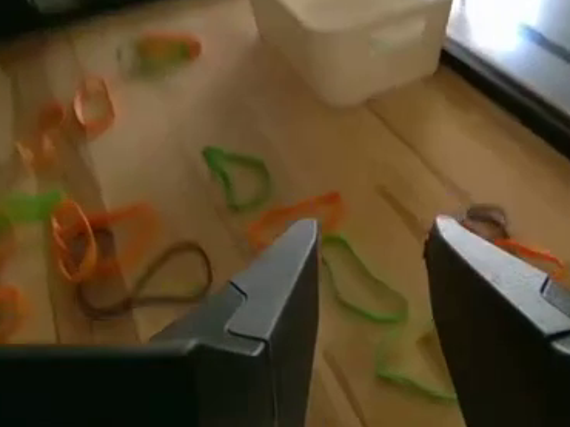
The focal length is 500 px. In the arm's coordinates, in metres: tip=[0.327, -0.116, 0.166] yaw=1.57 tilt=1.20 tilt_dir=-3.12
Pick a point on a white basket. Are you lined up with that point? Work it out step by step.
White basket: pixel (355, 23)
Going straight down, the gripper lands: below the picture
Gap right in the picture ≈ 0.002 m
Gap up in the picture ≈ 0.278 m
Picture right, in the arm's axes = (cos(yaw), sin(yaw)) = (cos(1.57), sin(1.57)) = (0.001, 1.000)
Picture up, in the arm's axes = (-sin(yaw), cos(yaw)) = (-1.000, 0.001)
Move = gap right × picture right + gap up × picture up = 0.002 × (0.001, 1.000) + 0.278 × (-1.000, 0.001) = (-0.278, 0.002) m
New position = tip + move = (0.327, -0.116) + (-0.278, 0.002) = (0.049, -0.114) m
Length of the move = √((-0.278)² + 0.002²) = 0.278 m
Lined up (within 0.02 m)? 0.278 ≥ 0.02, so no
